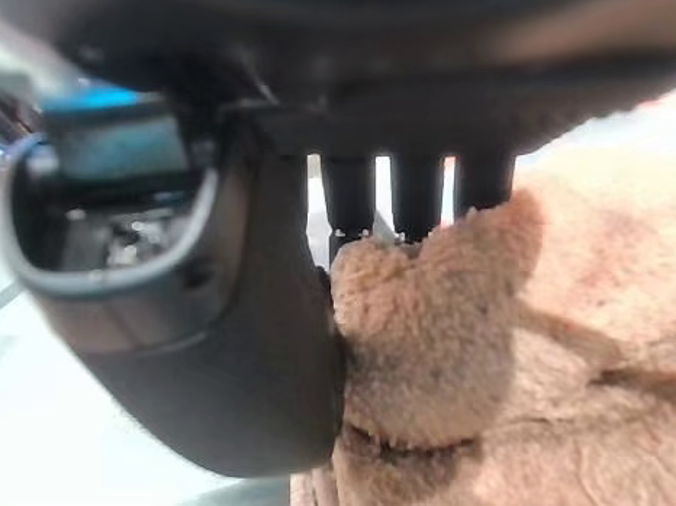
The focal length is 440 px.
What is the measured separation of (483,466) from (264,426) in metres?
0.04

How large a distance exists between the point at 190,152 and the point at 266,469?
0.205ft

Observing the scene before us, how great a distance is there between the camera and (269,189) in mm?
67

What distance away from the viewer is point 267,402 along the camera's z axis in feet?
0.26

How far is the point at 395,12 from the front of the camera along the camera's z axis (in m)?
0.04

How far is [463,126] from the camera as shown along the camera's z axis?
0.197 ft

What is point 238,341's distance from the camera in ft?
0.22

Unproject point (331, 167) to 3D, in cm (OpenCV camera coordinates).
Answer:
(-0.1, -2.2, 11.2)

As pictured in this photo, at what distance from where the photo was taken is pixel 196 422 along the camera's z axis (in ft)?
0.25

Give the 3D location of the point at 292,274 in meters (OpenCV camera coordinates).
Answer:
(-0.008, 0.004, 0.075)

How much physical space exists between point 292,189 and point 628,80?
5.0 centimetres

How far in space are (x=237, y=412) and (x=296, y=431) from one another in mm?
14

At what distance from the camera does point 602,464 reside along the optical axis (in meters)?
0.07

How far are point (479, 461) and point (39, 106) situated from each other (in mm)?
88

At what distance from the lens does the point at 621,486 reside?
0.07m

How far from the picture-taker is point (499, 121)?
0.06 meters

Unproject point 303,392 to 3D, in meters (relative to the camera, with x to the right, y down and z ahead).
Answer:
(-0.006, 0.027, 0.084)

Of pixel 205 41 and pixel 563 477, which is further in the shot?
pixel 563 477

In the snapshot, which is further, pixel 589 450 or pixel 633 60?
pixel 589 450

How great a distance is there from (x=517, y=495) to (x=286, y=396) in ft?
0.15
